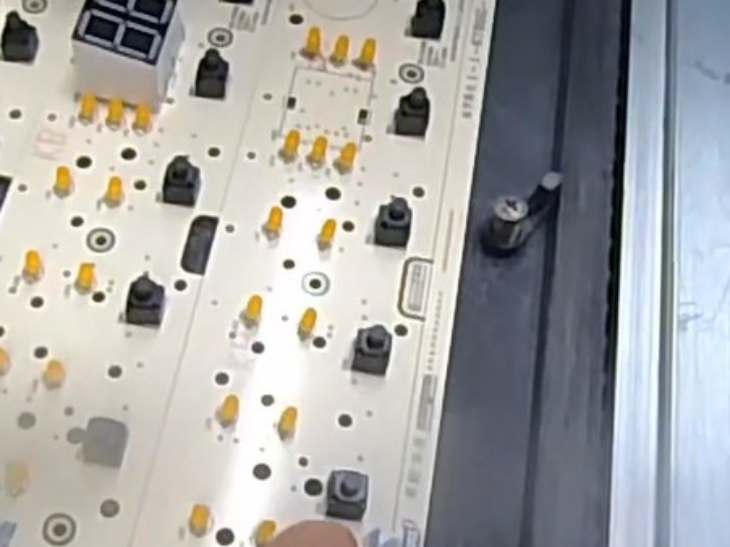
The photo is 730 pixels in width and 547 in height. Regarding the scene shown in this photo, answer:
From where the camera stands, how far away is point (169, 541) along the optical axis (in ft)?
0.677

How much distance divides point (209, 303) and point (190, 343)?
11 millimetres

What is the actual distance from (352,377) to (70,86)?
0.108 meters

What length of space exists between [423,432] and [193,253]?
0.069 metres

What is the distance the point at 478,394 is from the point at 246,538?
0.062m

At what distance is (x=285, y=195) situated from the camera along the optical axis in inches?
9.99

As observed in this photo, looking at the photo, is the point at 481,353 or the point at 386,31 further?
the point at 386,31

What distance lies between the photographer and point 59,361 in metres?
0.223

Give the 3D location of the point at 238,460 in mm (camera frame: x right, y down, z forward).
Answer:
(-27, 41, 218)

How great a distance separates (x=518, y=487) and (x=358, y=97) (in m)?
0.111

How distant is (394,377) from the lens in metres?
0.232

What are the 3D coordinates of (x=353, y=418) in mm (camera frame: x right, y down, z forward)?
(-3, 32, 226)

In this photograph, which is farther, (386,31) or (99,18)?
(386,31)

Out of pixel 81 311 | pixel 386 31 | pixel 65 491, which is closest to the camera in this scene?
pixel 65 491

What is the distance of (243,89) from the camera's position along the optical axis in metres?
0.268

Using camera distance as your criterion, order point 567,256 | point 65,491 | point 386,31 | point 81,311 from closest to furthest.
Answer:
point 65,491 → point 81,311 → point 567,256 → point 386,31

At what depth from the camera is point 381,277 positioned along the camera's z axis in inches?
9.64

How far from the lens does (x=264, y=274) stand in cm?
24.2

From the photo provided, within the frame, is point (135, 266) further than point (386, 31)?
No

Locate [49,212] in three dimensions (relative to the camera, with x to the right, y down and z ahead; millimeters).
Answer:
(-77, -15, 242)

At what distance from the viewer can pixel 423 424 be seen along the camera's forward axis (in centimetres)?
22.8

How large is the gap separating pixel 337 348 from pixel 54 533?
75 mm

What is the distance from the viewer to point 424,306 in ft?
0.795
